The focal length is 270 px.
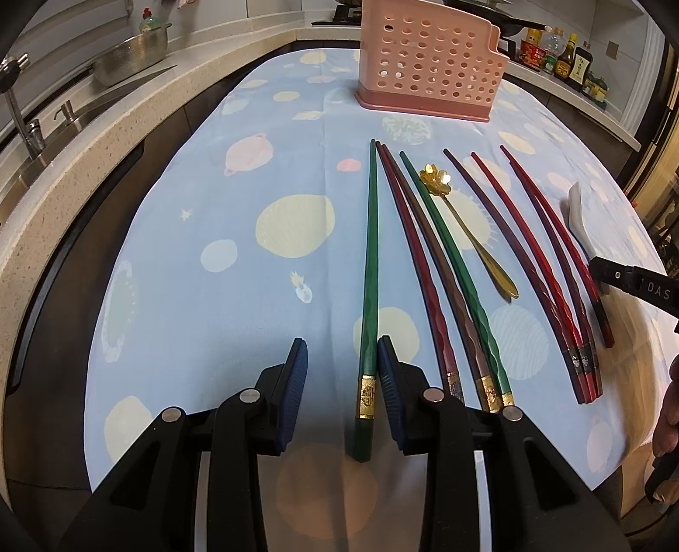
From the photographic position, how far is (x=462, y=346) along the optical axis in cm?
12.6

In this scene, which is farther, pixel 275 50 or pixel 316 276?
pixel 275 50

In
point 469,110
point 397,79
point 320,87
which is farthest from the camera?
point 320,87

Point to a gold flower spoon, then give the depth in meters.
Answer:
(466, 227), 0.172 meters

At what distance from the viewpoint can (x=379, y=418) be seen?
0.354 feet

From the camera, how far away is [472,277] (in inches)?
5.89

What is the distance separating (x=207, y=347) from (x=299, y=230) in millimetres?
88

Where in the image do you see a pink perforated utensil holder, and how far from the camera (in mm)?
(427, 70), 223 mm

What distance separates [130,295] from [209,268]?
0.063 metres

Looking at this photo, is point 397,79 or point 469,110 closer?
point 397,79

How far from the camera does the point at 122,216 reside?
0.709ft

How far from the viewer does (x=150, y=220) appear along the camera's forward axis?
171 mm

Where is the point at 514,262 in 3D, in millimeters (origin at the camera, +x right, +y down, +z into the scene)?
(121, -9, 157)

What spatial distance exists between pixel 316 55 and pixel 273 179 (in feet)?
1.389

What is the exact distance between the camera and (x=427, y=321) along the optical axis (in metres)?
0.134

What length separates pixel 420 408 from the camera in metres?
0.069

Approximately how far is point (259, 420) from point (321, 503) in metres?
0.063

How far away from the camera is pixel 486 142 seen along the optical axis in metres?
0.245

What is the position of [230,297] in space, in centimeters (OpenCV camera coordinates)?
(-6.0, 1.2, 13.8)
